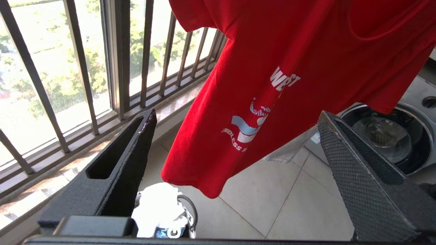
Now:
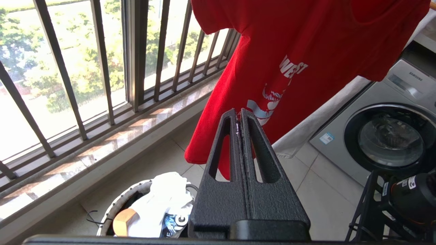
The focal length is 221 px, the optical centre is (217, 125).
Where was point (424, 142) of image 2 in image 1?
[411, 138]
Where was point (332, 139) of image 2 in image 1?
[321, 138]
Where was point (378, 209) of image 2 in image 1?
hidden
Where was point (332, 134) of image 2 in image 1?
[321, 133]
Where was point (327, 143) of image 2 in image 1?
[317, 142]
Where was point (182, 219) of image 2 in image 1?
[175, 232]
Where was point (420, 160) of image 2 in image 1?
[409, 157]
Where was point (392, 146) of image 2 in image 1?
[381, 144]
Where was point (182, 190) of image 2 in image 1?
[173, 201]
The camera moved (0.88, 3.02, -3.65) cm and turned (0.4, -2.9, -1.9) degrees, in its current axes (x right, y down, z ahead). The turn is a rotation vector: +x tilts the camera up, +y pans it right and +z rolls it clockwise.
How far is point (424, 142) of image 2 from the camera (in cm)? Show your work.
In image 1: (411, 138)
Lens distortion: small
Without the rotation = (411, 138) rotated by (-0.4, 2.9, 1.9) degrees = (431, 147)
Disparity in x = 431 − 424 = 7 px, too small to triangulate
Estimated depth ≈ 114.4 cm
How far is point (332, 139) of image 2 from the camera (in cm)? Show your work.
In image 1: (321, 138)
Lens distortion: small
Without the rotation = (321, 138) rotated by (-0.4, 2.9, 1.9) degrees = (335, 144)
Disparity in y = 144 − 139 = 5 px, too small to triangulate
Estimated depth ≈ 148.6 cm
